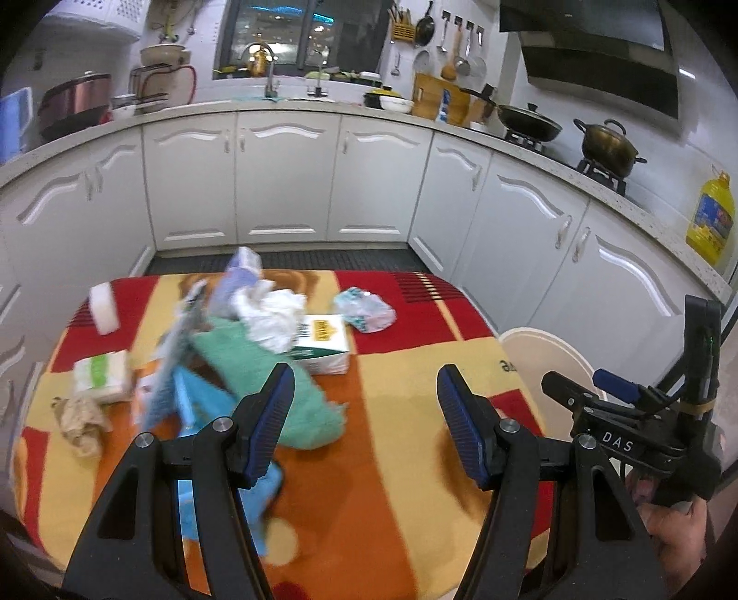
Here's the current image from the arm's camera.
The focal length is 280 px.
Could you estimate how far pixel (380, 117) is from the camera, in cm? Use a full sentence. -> Pixel (380, 117) is at a depth of 107.5 cm.
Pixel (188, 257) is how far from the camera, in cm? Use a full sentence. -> Pixel (188, 257) appears at a camera distance of 122.5 cm.
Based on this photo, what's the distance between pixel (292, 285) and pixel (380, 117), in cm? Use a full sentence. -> The distance separating pixel (292, 285) and pixel (380, 117) is roughly 108.7 cm.
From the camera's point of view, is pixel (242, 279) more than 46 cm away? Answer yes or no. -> no
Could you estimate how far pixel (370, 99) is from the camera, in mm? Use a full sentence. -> Pixel (370, 99) lies at roughly 1276 mm from the camera.
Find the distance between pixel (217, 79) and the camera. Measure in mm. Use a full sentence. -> Seen from the camera, pixel (217, 79) lies at a depth of 1100 mm.
